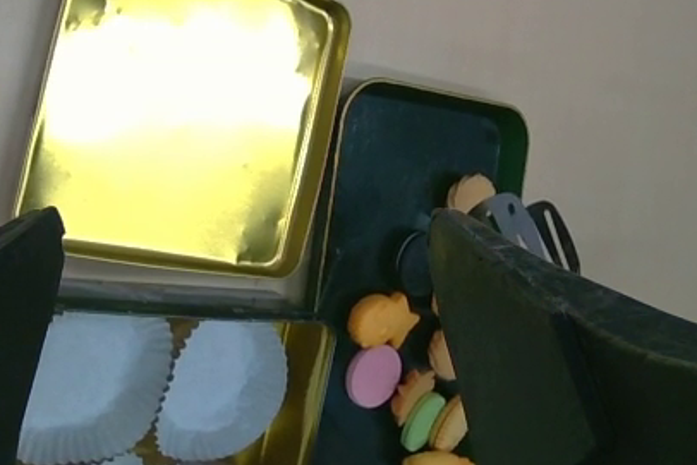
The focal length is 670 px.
As the wrist camera sees it, which direction, left or right, takes the gripper away from contact with the pink cookie?
A. right
B. left
-> B.
Which way would a fan aimed from the paper cup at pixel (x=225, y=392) at the pink cookie push the air, right or left as seen by the camera?
A. left
B. right
-> B.
In a list sorted by decreasing x-coordinate, would an object exactly at the image centre come before or after the paper cup?
A. before
B. after
-> A.
